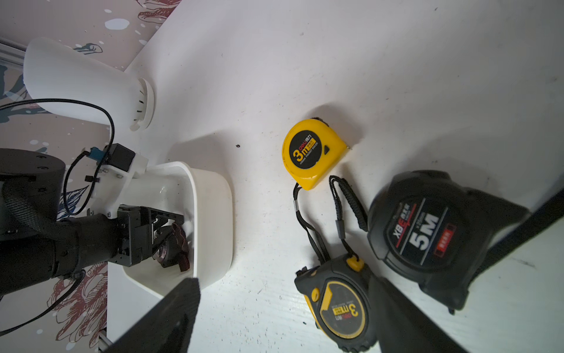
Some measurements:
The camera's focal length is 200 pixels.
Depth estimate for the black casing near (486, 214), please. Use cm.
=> 11.2 centimetres
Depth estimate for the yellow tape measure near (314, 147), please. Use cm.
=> 18.7 centimetres
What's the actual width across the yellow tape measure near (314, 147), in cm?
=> 5.7 centimetres
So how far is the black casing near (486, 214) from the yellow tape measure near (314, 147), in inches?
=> 4.8 inches
